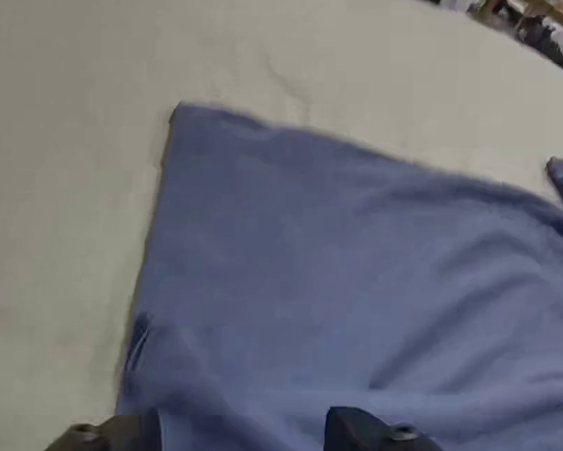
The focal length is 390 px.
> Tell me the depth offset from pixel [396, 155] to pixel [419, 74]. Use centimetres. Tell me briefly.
16.1 cm behind.
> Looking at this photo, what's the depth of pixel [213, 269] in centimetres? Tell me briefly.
About 22.0 cm from the camera.
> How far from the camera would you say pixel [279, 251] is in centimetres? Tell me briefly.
23.5 cm or so.
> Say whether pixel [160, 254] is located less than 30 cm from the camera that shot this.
Yes
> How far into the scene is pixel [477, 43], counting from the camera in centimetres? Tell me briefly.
Roughly 78.9 cm from the viewpoint.
